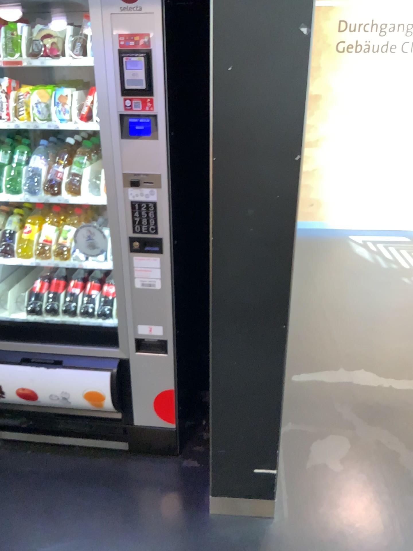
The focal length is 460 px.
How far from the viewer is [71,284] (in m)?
2.03

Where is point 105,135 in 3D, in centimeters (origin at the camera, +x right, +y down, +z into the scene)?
(-32, -43, 149)

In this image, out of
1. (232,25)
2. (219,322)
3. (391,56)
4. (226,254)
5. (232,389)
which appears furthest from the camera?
(391,56)

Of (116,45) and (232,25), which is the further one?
(116,45)

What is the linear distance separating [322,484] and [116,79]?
1713mm

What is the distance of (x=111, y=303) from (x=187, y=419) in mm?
665

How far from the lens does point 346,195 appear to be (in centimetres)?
476

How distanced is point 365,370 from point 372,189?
8.73 feet

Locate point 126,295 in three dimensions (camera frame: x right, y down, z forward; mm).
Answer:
(-292, 94, 1716)

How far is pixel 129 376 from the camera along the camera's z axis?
1857 millimetres

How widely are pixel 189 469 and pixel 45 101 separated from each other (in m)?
1.57

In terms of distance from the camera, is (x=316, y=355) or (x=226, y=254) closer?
(x=226, y=254)

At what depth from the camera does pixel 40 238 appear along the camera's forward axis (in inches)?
76.5

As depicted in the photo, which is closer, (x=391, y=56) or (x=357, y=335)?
(x=357, y=335)

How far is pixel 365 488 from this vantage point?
187cm

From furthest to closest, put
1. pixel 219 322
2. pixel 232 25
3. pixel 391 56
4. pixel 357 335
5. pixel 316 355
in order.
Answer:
1. pixel 391 56
2. pixel 357 335
3. pixel 316 355
4. pixel 219 322
5. pixel 232 25

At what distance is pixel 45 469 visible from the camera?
77.1 inches

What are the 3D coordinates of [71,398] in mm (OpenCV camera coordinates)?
(-556, 532, 1908)

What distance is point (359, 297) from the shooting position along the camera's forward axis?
341cm

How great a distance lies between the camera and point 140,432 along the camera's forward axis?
79.4 inches

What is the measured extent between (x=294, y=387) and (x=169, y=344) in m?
0.92

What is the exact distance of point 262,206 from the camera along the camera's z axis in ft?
4.20

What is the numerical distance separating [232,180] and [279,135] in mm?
171
